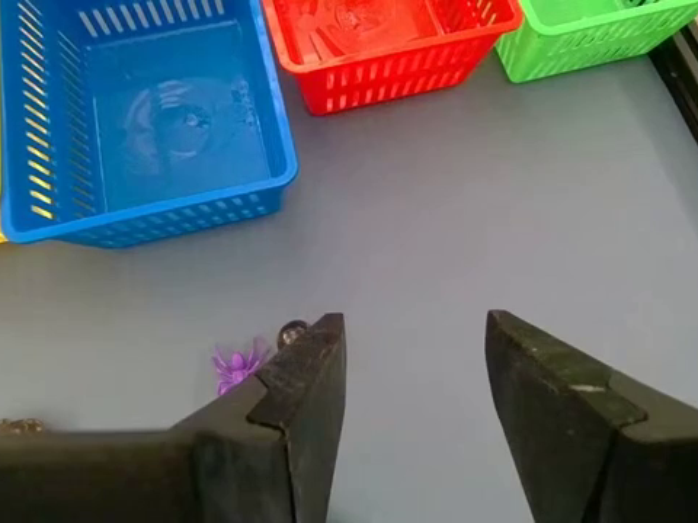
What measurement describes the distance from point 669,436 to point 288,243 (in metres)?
0.199

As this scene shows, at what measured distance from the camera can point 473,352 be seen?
22.3 centimetres

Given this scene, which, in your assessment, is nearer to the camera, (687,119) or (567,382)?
(567,382)

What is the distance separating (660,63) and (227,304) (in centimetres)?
27.8

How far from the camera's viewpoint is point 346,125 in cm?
25.8

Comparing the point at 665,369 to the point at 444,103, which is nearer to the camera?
the point at 665,369

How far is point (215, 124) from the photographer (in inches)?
10.19

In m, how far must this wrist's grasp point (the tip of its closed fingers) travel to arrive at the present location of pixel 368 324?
0.119

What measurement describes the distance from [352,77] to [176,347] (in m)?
0.151

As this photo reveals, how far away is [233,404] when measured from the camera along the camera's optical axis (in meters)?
0.067

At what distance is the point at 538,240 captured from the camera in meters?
0.240

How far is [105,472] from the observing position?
3.6 cm

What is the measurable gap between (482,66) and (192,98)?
0.540ft

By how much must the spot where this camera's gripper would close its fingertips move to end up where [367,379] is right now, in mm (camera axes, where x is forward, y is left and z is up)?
(111, 6, -36)

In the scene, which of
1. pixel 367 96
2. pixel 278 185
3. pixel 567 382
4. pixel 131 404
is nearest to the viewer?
pixel 567 382

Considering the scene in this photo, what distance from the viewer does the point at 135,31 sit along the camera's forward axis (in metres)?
0.270

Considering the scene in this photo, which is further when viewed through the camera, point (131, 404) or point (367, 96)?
point (367, 96)

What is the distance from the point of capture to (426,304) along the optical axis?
0.230 meters

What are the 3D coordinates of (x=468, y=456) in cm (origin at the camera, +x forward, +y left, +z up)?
(20.9, -5.4, -8.7)

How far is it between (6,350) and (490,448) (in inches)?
8.91

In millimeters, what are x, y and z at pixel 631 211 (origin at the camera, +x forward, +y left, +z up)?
(245, -151, 27)

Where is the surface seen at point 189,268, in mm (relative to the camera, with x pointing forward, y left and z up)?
(235, 78, -3)

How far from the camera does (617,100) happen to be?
26.4cm

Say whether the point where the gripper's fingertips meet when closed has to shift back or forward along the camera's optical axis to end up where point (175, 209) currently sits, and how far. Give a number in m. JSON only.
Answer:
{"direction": "forward", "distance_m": 0.080}

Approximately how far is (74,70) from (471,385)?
0.857ft

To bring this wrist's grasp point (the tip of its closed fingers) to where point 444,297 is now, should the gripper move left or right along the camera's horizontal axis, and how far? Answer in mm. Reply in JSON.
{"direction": "right", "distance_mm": 32}

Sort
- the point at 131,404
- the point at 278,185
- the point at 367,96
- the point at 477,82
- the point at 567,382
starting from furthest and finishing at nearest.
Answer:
1. the point at 477,82
2. the point at 367,96
3. the point at 131,404
4. the point at 278,185
5. the point at 567,382
